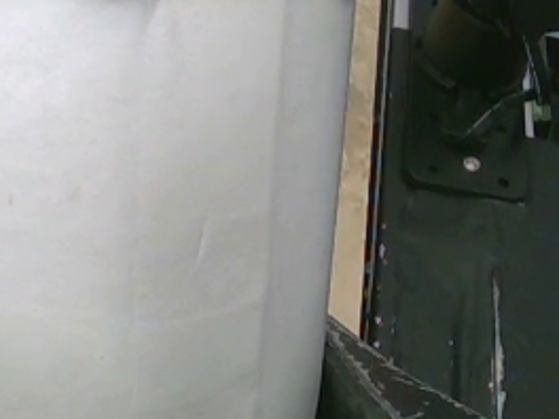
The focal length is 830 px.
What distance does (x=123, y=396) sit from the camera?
0.085 metres

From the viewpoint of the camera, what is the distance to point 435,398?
105 mm

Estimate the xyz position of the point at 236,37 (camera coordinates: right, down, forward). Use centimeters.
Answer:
(-0.4, -1.7, 8.1)

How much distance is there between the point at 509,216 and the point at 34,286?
1.419 ft

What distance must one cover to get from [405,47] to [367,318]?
0.637 ft

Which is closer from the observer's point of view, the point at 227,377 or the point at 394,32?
the point at 227,377

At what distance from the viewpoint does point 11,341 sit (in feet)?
0.270

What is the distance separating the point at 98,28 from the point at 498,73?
450 millimetres

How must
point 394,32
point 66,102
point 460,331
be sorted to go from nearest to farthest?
point 66,102
point 460,331
point 394,32

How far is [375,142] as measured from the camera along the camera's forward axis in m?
0.512

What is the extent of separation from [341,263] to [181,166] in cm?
38.2

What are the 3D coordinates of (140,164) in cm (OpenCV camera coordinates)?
(-1.4, -0.4, 7.9)

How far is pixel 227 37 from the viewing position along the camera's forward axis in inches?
3.16

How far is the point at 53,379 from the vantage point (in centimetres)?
8.3

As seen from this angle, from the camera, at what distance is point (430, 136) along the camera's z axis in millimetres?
505

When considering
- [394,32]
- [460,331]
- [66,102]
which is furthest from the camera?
[394,32]

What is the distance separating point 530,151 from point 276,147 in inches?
17.86

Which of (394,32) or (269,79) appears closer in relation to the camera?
(269,79)

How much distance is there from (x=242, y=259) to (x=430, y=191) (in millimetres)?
410

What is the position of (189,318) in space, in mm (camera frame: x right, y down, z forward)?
(-9, 11, 86)

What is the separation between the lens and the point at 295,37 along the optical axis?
0.086 metres

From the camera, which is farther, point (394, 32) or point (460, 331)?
point (394, 32)

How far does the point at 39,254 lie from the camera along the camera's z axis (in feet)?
0.262
